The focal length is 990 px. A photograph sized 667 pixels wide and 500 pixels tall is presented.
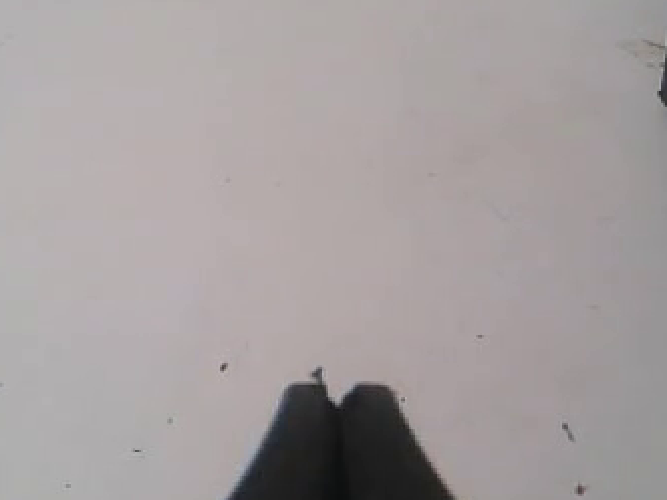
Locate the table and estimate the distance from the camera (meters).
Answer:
(87,156), 0.537 meters

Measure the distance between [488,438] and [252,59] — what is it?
0.338 meters

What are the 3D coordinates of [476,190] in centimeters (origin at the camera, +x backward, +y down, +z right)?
(-48.3, -2.9, 7.0)

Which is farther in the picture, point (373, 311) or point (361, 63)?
point (361, 63)

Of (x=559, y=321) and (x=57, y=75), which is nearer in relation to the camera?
(x=559, y=321)

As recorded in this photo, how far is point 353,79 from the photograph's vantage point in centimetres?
58.6

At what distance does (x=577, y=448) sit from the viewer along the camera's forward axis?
13.67 inches

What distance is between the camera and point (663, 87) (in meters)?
0.537

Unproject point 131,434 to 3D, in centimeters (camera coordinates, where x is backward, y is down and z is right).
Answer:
(-36.6, 6.7, -7.3)

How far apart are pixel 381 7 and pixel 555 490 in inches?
16.35

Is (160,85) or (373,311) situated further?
(160,85)

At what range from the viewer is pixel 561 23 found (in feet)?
2.066

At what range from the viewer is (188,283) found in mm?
439

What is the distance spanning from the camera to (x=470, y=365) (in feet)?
1.260

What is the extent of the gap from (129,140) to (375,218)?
0.161 m

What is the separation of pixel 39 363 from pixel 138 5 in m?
0.367

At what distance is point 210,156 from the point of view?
527 millimetres

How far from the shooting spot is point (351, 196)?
1.596 feet
